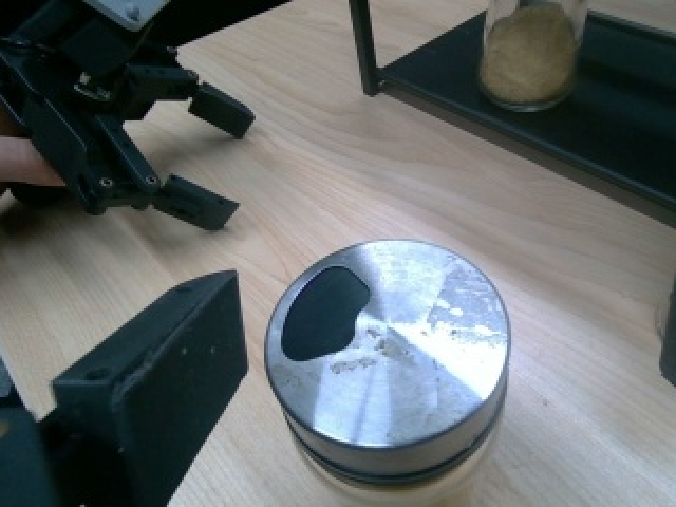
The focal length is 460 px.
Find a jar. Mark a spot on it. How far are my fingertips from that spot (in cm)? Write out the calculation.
Where the fingertips would meet: at (443, 280), depth ≈ 11.2 cm
Jar: at (533, 26), depth ≈ 29.1 cm
Ahead = object depth − fingertip depth = 29.1 − 11.2 = 17.9 cm
Right of the fingertips ≈ 7.1 cm
Down from the fingertips ≈ -15.1 cm
Total distance = √(ahead² + right² + down²) = √(17.9² + 7.1² + (-15.1)²) = 24.5 cm
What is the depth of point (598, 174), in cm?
26.8
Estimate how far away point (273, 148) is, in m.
0.307
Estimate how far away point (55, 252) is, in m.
0.252
